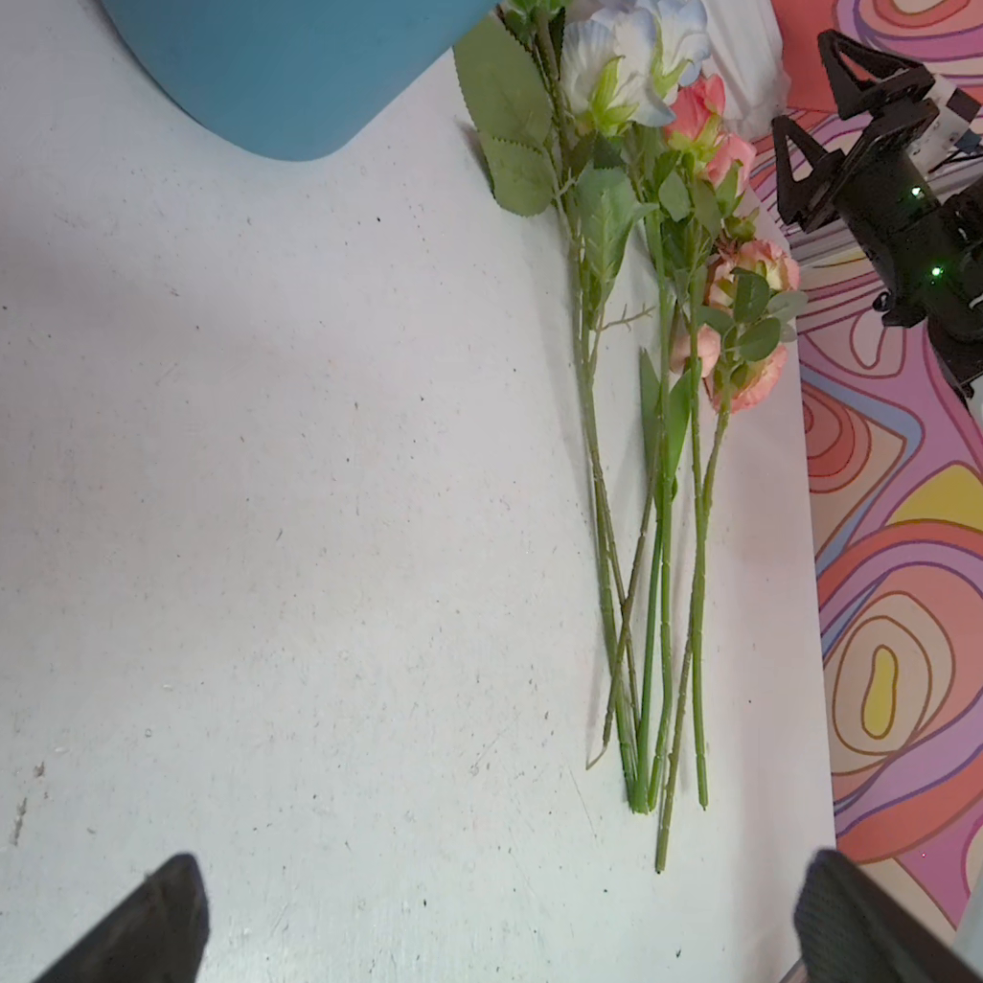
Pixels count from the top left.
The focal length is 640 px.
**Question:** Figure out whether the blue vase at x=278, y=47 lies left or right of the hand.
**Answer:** Left

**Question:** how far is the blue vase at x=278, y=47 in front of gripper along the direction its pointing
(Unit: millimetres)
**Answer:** Approx. 157 mm

